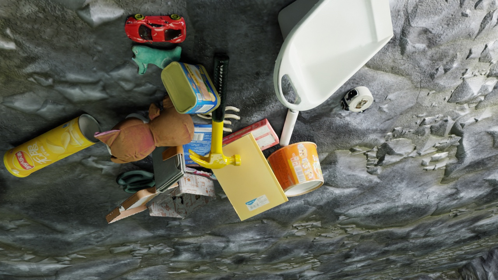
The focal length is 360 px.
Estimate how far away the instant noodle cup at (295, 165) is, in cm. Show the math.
Edges: (289, 144), (305, 193)
Physical size ≈ 14.6 cm
Apparent size = sqrt((305 - 289)^2 + (193 - 144)^2) = 52 px
Depth = focal length * physical size / apparent size = 360 * 14.6 / 52 = 101.1 cm
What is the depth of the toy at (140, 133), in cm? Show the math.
Edges: (110, 157), (190, 115)
Physical size ≈ 19.7 cm
Apparent size = sqrt((190 - 110)^2 + (157 - 115)^2) = 90 px
Depth = focal length * physical size / apparent size = 360 * 19.7 / 90 = 78.8 cm
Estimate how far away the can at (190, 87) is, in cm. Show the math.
Edges: (176, 61), (202, 113)
Physical size ≈ 11.4 cm
Apparent size = sqrt((202 - 176)^2 + (113 - 61)^2) = 58 px
Depth = focal length * physical size / apparent size = 360 * 11.4 / 58 = 70.8 cm
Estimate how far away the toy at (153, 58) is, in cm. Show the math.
Edges: (132, 58), (180, 57)
Physical size ≈ 9.2 cm
Apparent size = sqrt((180 - 132)^2 + (58 - 57)^2) = 48 px
Depth = focal length * physical size / apparent size = 360 * 9.2 / 48 = 69.0 cm
